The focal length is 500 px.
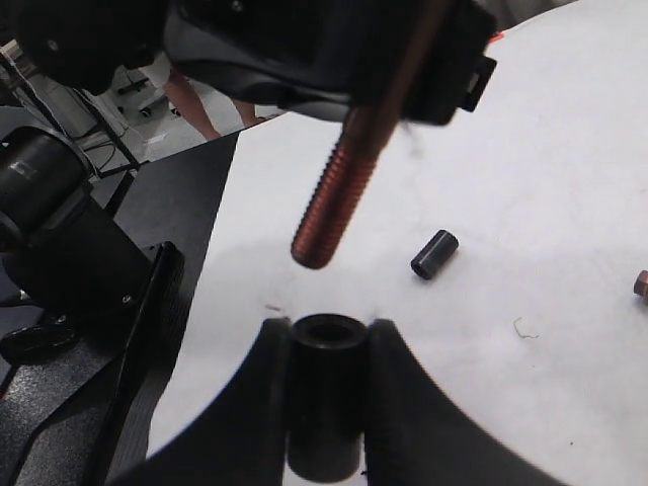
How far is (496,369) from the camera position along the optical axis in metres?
0.279

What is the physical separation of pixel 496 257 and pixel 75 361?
0.351 meters

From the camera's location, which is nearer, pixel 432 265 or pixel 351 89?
pixel 351 89

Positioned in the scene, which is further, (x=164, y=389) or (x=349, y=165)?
(x=164, y=389)

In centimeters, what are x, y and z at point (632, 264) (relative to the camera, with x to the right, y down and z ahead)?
(18.0, 2.5, 29.5)

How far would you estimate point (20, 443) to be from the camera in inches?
14.83

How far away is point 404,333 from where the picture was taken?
0.320m

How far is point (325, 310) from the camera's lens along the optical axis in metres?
0.362

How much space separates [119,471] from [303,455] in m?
0.279

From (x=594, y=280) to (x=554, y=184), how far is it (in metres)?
0.095

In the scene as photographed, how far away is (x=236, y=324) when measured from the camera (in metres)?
0.388

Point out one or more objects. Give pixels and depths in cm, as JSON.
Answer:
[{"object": "black cylindrical sleeve", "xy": [326, 400], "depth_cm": 10.4}]

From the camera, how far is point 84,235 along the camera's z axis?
42.0 centimetres

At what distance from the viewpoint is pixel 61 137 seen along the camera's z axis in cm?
41.5

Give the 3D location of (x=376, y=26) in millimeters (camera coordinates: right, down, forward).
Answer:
(8, -33, 83)

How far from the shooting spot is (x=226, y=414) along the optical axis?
76mm

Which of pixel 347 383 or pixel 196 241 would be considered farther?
pixel 196 241

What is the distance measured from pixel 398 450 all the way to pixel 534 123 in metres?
0.414
